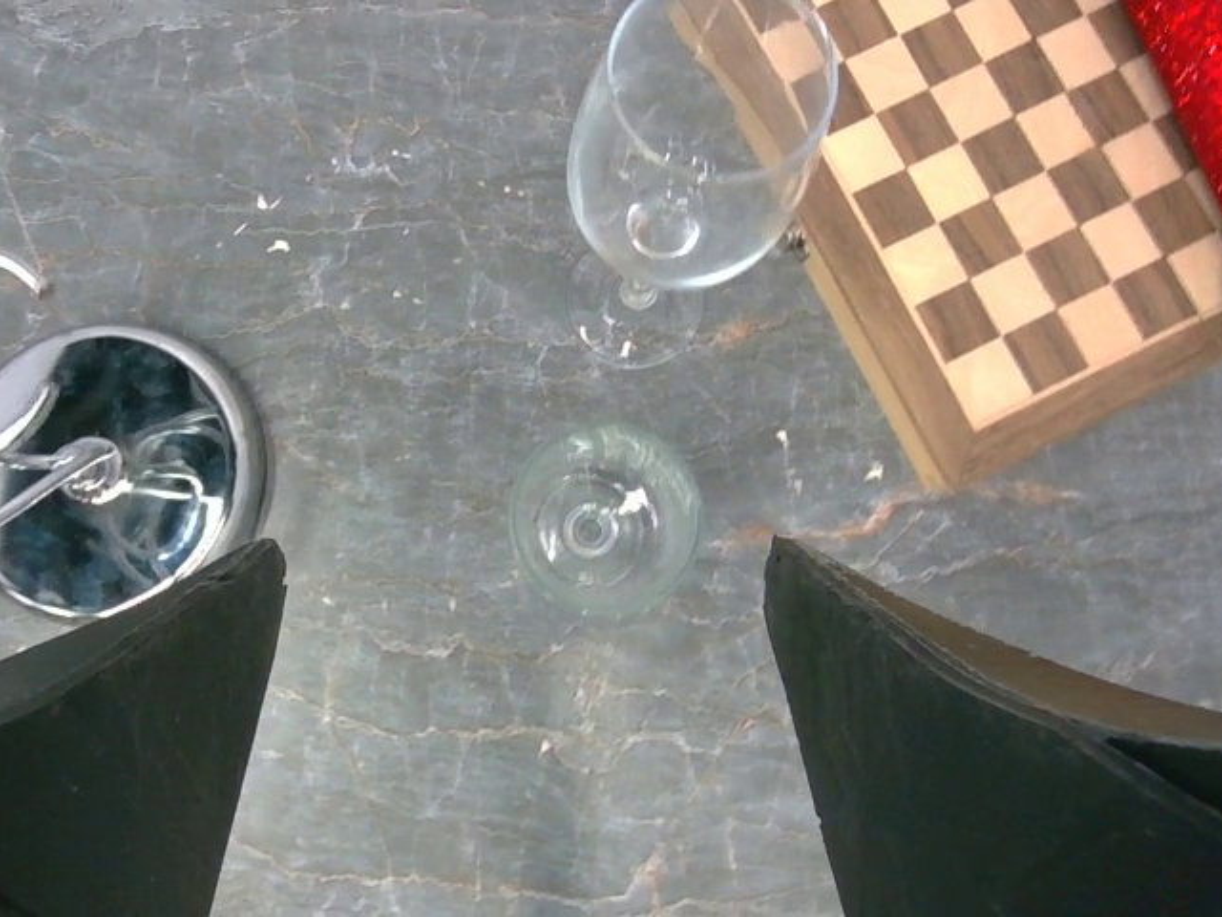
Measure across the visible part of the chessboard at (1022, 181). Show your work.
True span ≈ 19.0 cm
Opposite edges: (811, 279), (1170, 114)
Span in the image = √((1170 − 811)² + (279 − 114)²) = 395 px
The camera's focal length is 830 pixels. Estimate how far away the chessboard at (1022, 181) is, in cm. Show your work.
Depth = focal length × true span ÷ span in the image = 830 × 19.0 ÷ 395 = 39.9 cm
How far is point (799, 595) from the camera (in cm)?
13.0
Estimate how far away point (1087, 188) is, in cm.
39.0
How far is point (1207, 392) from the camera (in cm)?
40.3
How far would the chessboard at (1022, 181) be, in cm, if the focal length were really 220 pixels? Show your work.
Depth = focal length × true span ÷ span in the image = 220 × 19.0 ÷ 395 = 10.6 cm
